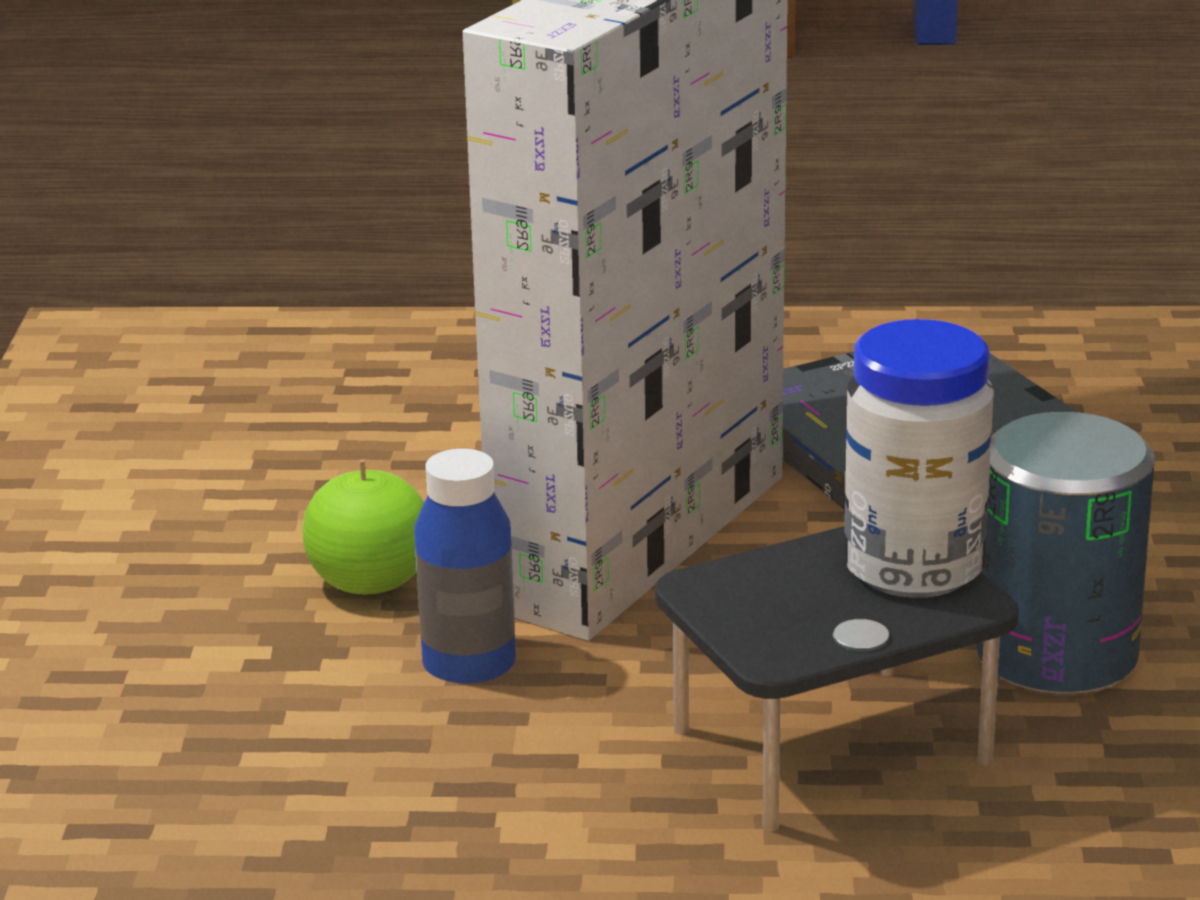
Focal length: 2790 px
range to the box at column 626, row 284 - 4.1 feet
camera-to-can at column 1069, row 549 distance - 4.0 feet
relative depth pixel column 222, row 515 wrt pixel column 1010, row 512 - 0.7 feet
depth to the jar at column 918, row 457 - 3.8 feet
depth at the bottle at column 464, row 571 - 4.1 feet
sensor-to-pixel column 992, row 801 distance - 3.9 feet
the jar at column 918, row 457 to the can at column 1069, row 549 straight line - 0.4 feet
